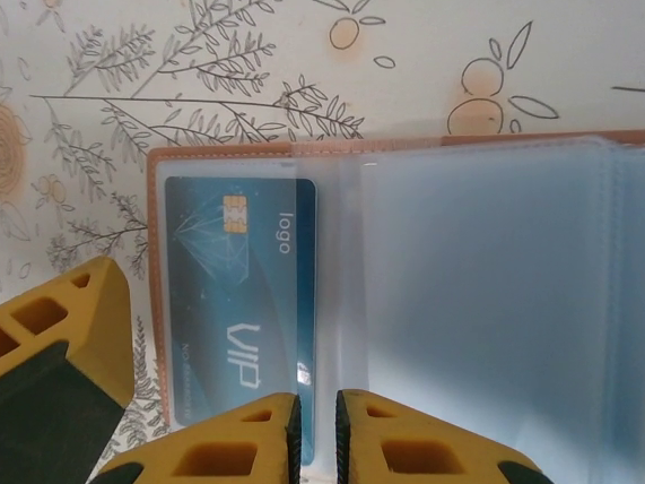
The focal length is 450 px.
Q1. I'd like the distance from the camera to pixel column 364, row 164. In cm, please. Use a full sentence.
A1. The depth of pixel column 364, row 164 is 12.3 cm.

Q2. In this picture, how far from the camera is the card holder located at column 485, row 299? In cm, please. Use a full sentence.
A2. Measured from the camera, the card holder located at column 485, row 299 is 10.6 cm away.

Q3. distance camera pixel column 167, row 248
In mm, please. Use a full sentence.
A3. From the viewpoint of this photo, pixel column 167, row 248 is 145 mm away.

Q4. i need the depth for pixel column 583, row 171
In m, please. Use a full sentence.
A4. Pixel column 583, row 171 has a depth from the camera of 0.097 m.

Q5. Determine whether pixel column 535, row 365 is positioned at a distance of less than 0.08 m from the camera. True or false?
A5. false

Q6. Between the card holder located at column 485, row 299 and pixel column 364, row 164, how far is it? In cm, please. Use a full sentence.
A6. Pixel column 364, row 164 and the card holder located at column 485, row 299 sit about 4.7 cm from each other.

